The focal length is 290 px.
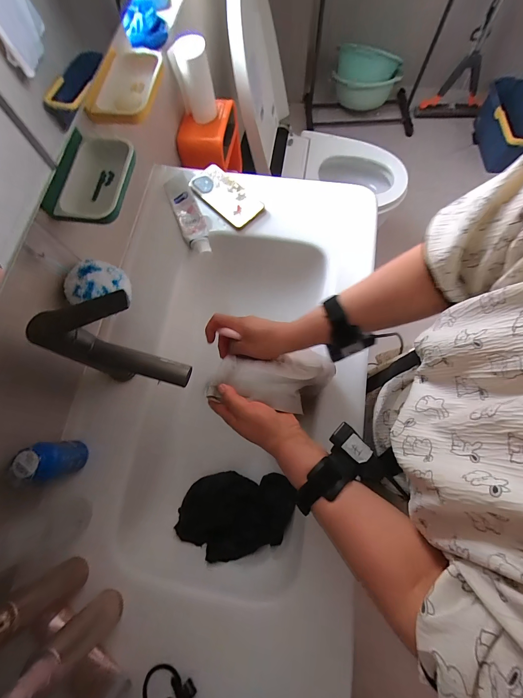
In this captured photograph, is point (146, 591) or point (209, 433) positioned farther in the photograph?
point (209, 433)

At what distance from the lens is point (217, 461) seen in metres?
0.608

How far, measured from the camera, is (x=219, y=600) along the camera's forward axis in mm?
422

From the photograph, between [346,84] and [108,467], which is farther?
[346,84]

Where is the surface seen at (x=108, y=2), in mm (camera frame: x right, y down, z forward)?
(-734, -1666, 1411)

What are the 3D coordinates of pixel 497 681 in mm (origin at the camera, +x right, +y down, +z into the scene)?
(133, 186, 165)

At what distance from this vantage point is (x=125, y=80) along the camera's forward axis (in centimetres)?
46.4

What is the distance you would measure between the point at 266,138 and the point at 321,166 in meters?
0.275

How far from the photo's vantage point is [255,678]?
0.405m

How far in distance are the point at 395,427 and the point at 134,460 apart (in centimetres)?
45.4

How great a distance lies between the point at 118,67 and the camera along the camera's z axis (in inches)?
17.50

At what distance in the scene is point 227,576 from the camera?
0.450 meters

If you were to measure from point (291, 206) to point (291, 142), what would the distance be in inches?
31.08

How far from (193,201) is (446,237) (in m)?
0.488

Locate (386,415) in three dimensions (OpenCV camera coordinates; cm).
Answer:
(17.3, 9.1, 40.3)

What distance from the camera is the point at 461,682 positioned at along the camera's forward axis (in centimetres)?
17.6

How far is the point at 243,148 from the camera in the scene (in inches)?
33.70

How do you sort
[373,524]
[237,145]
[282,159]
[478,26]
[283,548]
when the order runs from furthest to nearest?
[478,26] → [282,159] → [237,145] → [283,548] → [373,524]

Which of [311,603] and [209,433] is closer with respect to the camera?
[311,603]

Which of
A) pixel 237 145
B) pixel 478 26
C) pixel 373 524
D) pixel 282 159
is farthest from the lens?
pixel 478 26

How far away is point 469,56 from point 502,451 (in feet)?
7.755

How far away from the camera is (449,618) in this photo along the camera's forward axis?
0.660 ft

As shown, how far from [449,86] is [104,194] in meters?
2.241
